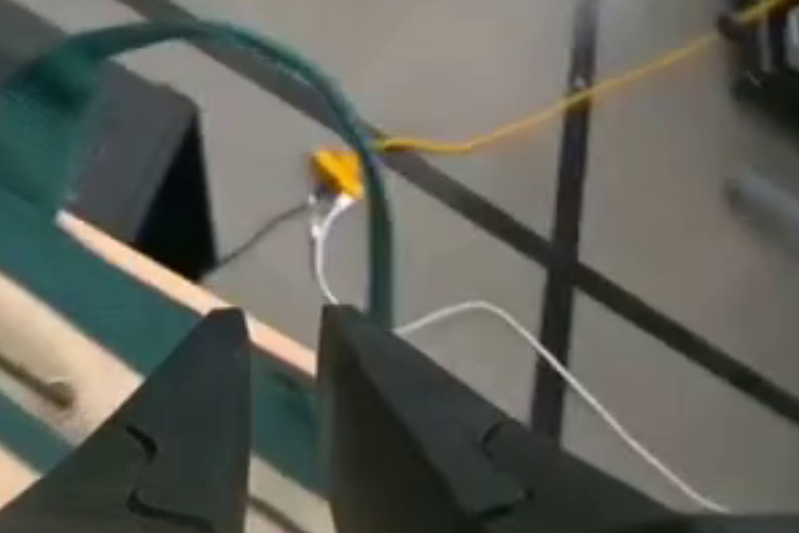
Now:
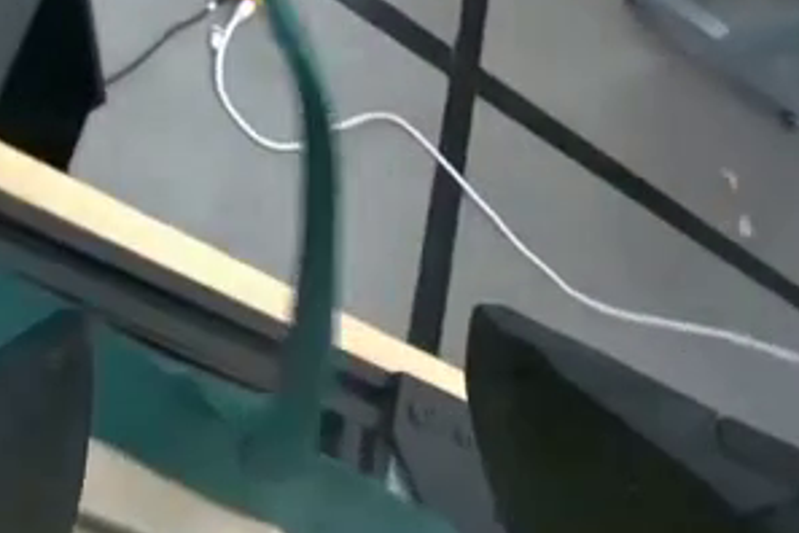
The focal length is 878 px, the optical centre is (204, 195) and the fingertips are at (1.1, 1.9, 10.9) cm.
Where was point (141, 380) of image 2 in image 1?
[264, 389]
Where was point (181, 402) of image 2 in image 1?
[292, 408]
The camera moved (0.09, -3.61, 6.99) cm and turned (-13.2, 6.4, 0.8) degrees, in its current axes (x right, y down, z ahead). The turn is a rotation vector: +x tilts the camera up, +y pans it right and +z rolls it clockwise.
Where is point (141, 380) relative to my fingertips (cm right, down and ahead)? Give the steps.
Same point in image 1: (264, 389)
Lens distortion: small
With the camera's turn undone = (264, 389) rotated by (13.2, -6.4, -0.8) degrees = (166, 183)
Shift in y = 183 - 380 = -197 px
Pixels from centre = 183 - 195 = -12 px
Depth = (focal length × move down - pixels from centre × move ahead) / shift = (878 × (-3.61) - (-12) × 6.99) / (-197) = (-3169.58 - (-83.88)) / (-197) = -3085.7 / (-197) = 15.7 cm
Right of the camera = (x - centre x) × depth / focal length = (141 - 204) × 15.7 / 878 = -1.1 cm
Down from the camera = (y - centre y) × depth / focal length = (380 - 195) × 15.7 / 878 = 3.3 cm
From the fingertips = (right, down, depth) - fingertips = (-1.1, 3.3, 15.7) - (1.1, 1.9, 10.9) = (-2.2, 1.4, 4.8) cm
Would closing now pinch that exact spot? no
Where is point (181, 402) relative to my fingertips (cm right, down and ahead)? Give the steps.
Same point in image 1: (292, 408)
Lens distortion: small
With the camera's turn undone = (292, 408) rotated by (13.2, -6.4, -0.8) degrees = (194, 200)
Shift in y = 200 - 402 = -202 px
Pixels from centre = 200 - 195 = 5 px
Depth = (focal length × move down - pixels from centre × move ahead) / shift = (878 × (-3.61) - 5 × 6.99) / (-202) = (-3169.58 - 34.95) / (-202) = -3204.53 / (-202) = 15.9 cm
Right of the camera = (x - centre x) × depth / focal length = (181 - 204) × 15.9 / 878 = -0.4 cm
Down from the camera = (y - centre y) × depth / focal length = (402 - 195) × 15.9 / 878 = 3.7 cm
From the fingertips = (right, down, depth) - fingertips = (-0.4, 3.7, 15.9) - (1.1, 1.9, 10.9) = (-1.5, 1.8, 5.0) cm
Would closing now pinch that exact spot? no
